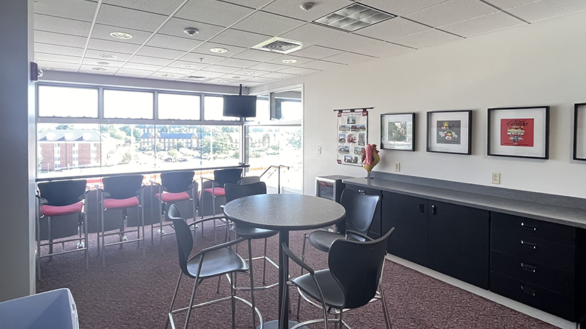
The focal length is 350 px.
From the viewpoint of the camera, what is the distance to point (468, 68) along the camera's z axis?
398cm

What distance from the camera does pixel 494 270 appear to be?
3283mm

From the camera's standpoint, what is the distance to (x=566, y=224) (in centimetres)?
280

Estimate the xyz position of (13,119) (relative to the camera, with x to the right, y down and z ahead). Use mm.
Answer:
(-1899, -302, 2239)

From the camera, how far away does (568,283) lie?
111 inches

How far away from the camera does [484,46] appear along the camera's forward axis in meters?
3.85

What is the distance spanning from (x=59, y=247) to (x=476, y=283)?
16.7 ft

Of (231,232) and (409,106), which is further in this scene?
(231,232)

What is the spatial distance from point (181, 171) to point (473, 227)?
367 centimetres

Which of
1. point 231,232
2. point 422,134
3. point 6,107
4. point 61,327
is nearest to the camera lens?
point 61,327

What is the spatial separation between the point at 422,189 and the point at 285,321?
2.38m

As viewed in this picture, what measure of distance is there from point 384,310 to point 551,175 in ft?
7.74

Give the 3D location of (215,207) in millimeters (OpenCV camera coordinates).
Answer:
(-1341, 743, 5850)

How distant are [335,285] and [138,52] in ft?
12.8

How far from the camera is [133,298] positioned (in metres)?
3.14

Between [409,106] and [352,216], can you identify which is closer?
[352,216]

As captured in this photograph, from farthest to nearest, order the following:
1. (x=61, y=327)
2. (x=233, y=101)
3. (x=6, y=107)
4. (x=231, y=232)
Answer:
(x=233, y=101), (x=231, y=232), (x=6, y=107), (x=61, y=327)

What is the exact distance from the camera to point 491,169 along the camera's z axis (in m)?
3.82

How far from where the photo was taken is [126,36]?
3727 millimetres

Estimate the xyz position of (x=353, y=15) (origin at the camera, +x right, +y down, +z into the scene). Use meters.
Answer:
(0.53, -1.33, 3.22)

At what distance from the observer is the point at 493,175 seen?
149 inches

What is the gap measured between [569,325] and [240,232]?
276 cm

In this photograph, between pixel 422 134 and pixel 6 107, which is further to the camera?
pixel 422 134
